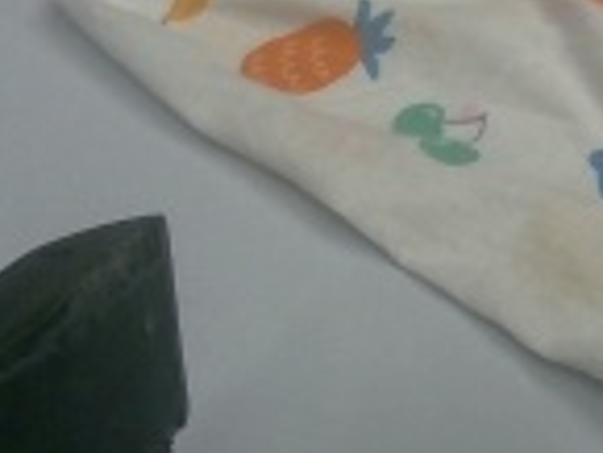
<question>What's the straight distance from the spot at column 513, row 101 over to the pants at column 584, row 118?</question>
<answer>Approx. 1.8 cm.</answer>
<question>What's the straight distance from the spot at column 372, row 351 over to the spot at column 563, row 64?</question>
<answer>Approx. 9.3 cm.</answer>
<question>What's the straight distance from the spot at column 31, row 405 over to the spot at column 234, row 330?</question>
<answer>Approx. 11.6 cm.</answer>
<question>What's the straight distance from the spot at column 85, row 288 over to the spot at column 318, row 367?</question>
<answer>Approx. 10.5 cm.</answer>
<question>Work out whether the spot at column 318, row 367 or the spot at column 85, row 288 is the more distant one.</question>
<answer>The spot at column 318, row 367.</answer>
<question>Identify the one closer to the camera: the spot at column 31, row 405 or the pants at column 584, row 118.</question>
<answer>The spot at column 31, row 405.</answer>
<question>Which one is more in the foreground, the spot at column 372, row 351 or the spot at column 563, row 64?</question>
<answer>The spot at column 372, row 351.</answer>
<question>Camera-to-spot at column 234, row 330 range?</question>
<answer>Approx. 18.7 cm.</answer>
